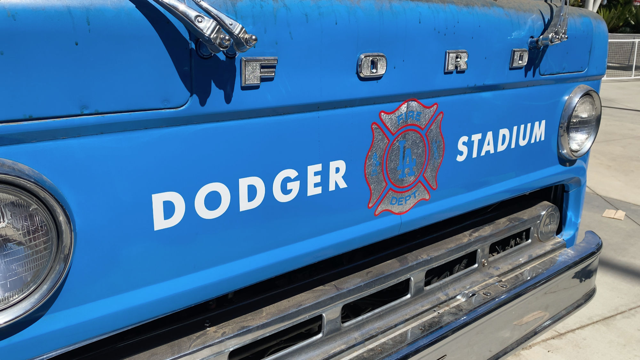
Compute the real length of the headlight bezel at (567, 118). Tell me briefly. My estimate is 0.21 meters.
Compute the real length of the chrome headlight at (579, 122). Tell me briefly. My estimate is 0.21 meters.
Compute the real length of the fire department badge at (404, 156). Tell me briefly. My estimate is 0.26 meters.
